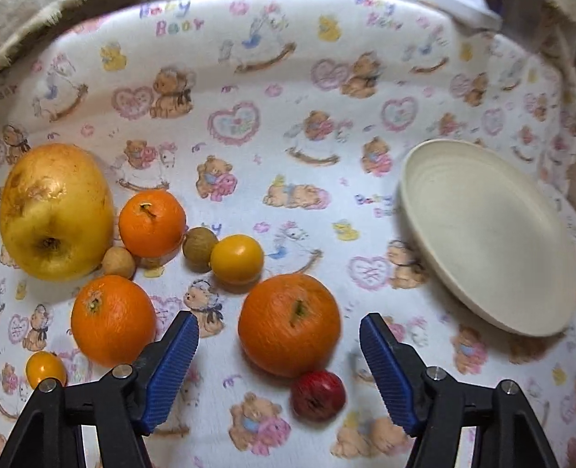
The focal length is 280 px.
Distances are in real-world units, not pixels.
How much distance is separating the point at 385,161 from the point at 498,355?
0.18 metres

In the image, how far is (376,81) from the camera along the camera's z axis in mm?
179

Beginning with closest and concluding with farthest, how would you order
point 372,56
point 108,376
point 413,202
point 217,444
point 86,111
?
point 108,376, point 217,444, point 86,111, point 372,56, point 413,202

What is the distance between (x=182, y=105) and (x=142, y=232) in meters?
0.09

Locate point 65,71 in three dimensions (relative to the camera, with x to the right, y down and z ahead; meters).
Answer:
(-0.134, -0.101, 0.108)

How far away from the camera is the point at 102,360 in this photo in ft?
0.35

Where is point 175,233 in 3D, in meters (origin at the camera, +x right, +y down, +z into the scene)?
(-0.069, -0.001, 0.163)

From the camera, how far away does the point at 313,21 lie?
13.5 centimetres

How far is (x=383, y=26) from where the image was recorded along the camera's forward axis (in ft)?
0.47

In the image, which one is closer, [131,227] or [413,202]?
[131,227]

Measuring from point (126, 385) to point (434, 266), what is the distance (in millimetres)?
163

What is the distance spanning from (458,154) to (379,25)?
5.82 inches

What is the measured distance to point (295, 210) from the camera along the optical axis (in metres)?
0.20

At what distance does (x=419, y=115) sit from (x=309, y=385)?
22.1 cm

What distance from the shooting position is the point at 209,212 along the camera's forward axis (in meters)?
0.20

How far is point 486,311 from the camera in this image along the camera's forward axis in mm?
124

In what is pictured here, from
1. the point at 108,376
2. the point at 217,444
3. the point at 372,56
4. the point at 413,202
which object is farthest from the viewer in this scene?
the point at 413,202

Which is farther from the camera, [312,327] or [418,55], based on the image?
[418,55]

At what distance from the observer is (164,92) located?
148mm

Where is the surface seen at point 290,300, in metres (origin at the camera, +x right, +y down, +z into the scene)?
(0.001, 0.028, 0.118)

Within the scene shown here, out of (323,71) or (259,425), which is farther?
(323,71)

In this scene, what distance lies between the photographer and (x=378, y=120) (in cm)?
20.4

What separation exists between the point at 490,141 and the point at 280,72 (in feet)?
0.78
